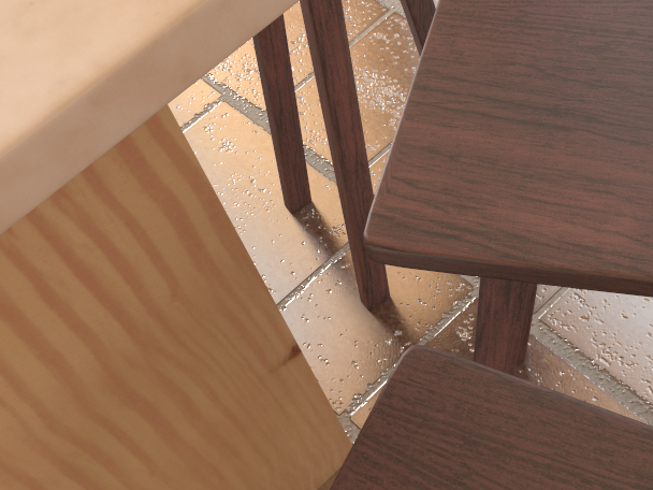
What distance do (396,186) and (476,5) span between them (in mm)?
242

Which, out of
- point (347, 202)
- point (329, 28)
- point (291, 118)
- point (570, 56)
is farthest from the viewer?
point (291, 118)

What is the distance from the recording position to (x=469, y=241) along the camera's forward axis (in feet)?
2.76

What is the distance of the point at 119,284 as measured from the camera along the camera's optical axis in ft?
3.45

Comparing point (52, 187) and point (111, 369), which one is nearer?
point (52, 187)

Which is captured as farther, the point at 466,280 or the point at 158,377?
the point at 466,280

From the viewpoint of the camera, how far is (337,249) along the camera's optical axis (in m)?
1.94

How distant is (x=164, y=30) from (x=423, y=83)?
53 centimetres

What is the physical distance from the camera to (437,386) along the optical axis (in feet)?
2.52

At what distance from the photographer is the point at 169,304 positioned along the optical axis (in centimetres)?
112

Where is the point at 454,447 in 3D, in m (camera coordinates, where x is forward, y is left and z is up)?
(0.73, -0.10, -0.16)

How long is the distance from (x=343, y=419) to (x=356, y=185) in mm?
432

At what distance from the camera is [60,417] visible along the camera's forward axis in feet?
3.62

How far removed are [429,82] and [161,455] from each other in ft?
2.09

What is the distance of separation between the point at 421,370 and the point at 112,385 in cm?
49

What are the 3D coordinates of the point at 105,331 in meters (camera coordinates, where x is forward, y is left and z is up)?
(1.08, 0.25, -0.10)

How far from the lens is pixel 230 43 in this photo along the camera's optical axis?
1.62ft

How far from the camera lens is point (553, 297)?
1759 mm

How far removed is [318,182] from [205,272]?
0.94 metres

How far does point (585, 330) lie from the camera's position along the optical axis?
5.59 ft

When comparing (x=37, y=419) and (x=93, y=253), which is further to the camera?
(x=37, y=419)

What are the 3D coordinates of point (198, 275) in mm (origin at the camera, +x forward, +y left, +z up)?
(1129, 150, -37)

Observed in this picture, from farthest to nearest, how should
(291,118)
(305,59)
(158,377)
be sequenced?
(305,59) > (291,118) > (158,377)
